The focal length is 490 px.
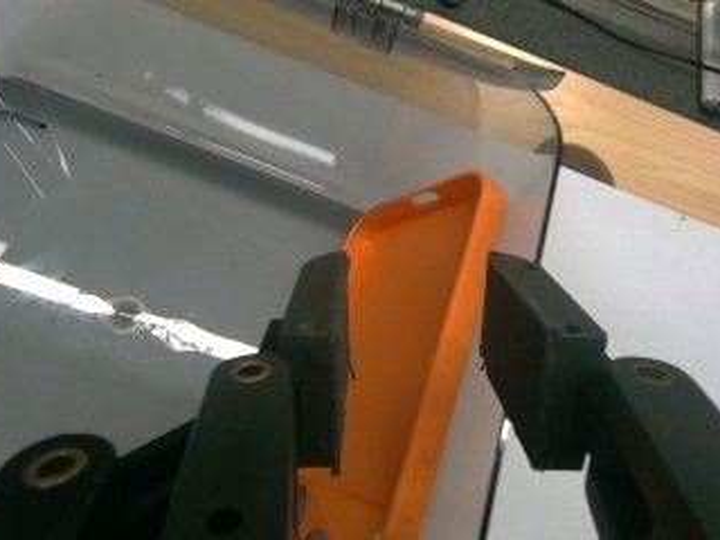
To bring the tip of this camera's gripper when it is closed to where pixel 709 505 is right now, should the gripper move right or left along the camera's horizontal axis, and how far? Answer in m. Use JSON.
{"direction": "right", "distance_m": 0.023}

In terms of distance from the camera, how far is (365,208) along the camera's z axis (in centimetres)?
22.7

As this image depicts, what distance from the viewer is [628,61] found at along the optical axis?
133.4 centimetres

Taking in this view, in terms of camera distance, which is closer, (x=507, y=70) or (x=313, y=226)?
(x=507, y=70)

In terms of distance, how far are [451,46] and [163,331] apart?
145 mm

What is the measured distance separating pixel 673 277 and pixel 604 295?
0.146 feet

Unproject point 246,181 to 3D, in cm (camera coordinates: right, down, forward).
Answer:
(-5.1, -4.0, 22.3)

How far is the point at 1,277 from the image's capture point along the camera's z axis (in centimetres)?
18.8

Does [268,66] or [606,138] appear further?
[606,138]

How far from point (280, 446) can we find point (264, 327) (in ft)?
0.474

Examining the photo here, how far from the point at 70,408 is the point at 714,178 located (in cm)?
37.2

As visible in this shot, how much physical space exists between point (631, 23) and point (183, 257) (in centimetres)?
164.3

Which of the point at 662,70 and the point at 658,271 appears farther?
the point at 662,70

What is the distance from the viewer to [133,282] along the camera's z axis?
19.6cm

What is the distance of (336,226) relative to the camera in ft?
0.727

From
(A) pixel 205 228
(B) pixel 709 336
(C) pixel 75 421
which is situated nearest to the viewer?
(C) pixel 75 421

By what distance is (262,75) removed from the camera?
0.812 feet

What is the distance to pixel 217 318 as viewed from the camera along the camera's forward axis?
19.6cm

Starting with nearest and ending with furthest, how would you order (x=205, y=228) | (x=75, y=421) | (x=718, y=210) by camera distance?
(x=75, y=421)
(x=205, y=228)
(x=718, y=210)

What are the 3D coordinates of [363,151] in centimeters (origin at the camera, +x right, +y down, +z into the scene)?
(0.2, -5.8, 23.9)

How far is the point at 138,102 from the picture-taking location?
22.9 cm

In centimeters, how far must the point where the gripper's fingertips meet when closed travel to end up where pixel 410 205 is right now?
8.1

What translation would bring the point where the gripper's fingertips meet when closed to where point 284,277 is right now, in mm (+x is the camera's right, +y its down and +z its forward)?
(-43, -3, 95)

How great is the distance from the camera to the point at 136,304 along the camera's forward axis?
0.633 feet

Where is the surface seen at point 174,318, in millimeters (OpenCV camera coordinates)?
(-73, 19, 193)

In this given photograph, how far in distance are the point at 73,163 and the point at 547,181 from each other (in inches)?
7.60

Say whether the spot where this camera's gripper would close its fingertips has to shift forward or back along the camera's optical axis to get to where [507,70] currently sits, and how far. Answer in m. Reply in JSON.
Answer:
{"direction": "forward", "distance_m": 0.034}
